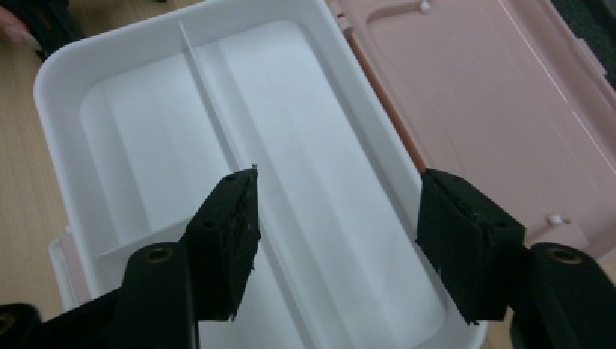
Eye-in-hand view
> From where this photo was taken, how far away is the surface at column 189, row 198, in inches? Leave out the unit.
7.7
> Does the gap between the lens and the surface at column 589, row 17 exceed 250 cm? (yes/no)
No.
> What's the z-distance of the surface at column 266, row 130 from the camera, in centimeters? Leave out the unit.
20.7
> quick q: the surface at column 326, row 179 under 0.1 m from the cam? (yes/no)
No.
